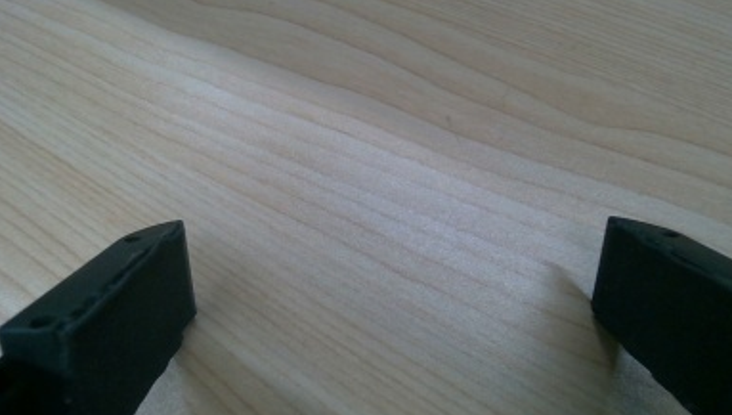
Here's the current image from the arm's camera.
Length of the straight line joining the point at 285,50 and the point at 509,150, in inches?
It comes to 3.0 in.
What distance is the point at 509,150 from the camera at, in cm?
It's about 11.9 cm away.
